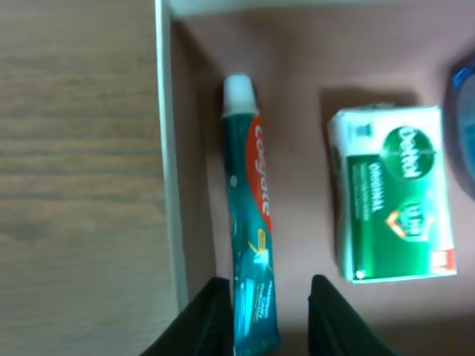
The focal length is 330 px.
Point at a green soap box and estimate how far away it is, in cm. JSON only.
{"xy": [397, 190], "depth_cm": 16.0}
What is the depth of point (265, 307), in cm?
16.3
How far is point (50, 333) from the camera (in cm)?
18.0
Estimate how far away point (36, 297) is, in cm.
18.2
